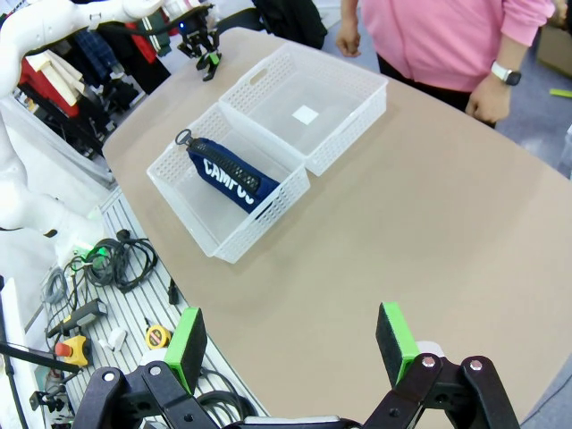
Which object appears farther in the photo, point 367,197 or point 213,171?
point 213,171

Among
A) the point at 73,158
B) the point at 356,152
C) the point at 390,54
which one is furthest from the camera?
the point at 73,158

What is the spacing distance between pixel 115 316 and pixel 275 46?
2.813 feet

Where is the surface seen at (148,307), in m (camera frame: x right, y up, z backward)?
(-0.345, -0.217, -0.750)

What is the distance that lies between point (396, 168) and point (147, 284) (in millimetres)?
651

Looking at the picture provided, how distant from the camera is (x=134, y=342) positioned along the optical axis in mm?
716

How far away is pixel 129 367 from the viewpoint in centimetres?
68.7

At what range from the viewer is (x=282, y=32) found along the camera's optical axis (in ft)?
6.124

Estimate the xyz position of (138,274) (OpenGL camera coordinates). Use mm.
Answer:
(-395, -145, -806)

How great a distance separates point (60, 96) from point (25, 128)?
11.51 inches

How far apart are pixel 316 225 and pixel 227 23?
2.022m

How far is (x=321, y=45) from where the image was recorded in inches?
78.67

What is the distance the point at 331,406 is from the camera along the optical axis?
1.307 ft

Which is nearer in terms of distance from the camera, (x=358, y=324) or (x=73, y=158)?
(x=358, y=324)

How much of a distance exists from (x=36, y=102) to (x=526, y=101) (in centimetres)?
296.3

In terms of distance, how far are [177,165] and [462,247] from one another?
573 mm

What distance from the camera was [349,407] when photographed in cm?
38.9

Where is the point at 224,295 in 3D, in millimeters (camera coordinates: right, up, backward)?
(-103, -126, -533)

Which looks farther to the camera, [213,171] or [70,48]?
[70,48]

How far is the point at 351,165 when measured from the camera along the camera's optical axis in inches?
21.85

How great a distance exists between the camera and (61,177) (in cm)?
163.3

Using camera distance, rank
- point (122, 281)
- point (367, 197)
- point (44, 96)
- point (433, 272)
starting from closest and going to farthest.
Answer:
point (433, 272)
point (367, 197)
point (122, 281)
point (44, 96)

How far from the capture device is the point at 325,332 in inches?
17.67
